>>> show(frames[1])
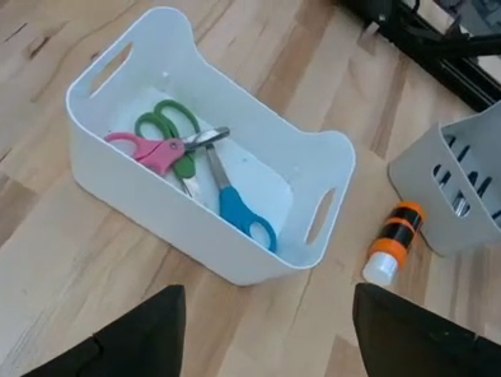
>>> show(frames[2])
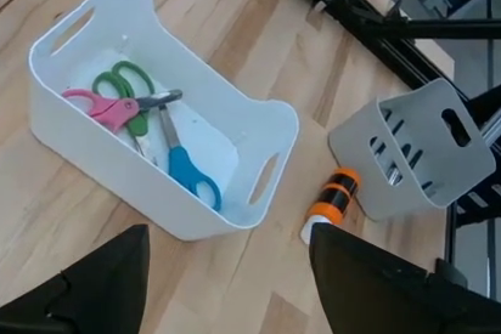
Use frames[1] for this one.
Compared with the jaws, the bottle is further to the right in the image.
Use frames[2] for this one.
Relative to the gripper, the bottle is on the right.
